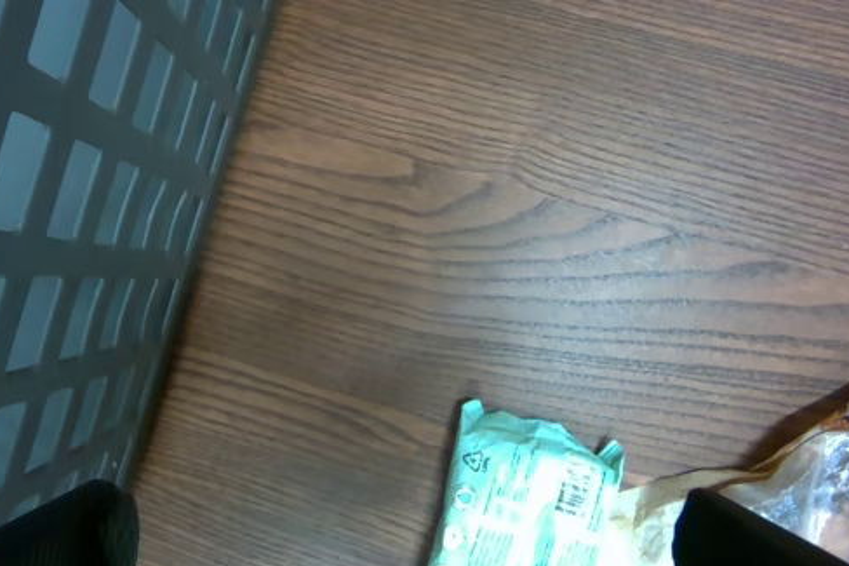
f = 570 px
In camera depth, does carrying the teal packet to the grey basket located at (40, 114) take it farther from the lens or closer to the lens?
closer
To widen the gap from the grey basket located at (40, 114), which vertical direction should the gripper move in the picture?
down
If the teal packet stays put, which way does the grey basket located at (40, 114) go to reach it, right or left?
right
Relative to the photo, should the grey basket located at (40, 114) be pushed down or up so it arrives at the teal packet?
down
